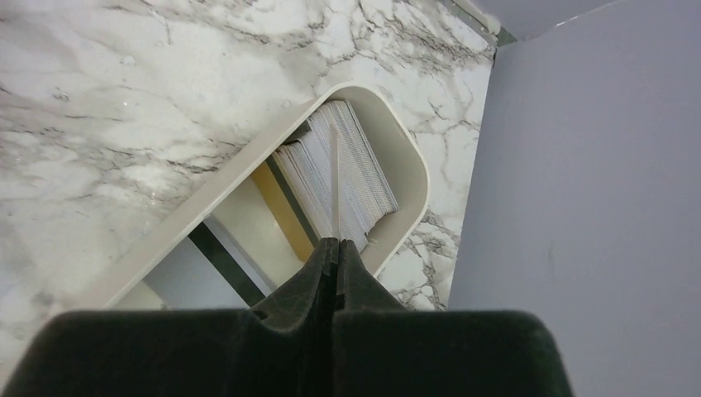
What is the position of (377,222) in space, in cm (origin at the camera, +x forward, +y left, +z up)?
(25.0, -1.7, -1.5)

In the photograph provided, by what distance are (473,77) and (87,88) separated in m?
0.344

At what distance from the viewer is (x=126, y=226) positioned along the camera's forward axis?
211 mm

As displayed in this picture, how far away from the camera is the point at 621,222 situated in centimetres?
29.6

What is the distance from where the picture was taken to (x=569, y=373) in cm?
29.7

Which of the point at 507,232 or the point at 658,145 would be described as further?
the point at 507,232

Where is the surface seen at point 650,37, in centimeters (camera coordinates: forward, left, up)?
(31.6, -26.5, 14.5)

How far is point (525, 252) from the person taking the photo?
0.356 meters

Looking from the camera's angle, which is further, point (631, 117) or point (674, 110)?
point (631, 117)

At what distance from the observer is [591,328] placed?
29.4cm

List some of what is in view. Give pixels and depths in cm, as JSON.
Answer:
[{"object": "long white tray", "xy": [415, 169], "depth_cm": 24.7}, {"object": "gold card", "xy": [285, 208], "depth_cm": 23.3}]

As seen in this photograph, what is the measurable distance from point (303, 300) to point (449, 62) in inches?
13.58

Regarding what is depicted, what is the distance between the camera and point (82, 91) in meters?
0.198

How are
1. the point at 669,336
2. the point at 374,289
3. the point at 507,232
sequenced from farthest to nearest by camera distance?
the point at 507,232
the point at 669,336
the point at 374,289

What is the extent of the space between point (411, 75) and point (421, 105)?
2.9 cm

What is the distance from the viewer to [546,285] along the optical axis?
332 millimetres

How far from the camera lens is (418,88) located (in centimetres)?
34.2

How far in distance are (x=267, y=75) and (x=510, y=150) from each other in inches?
11.09
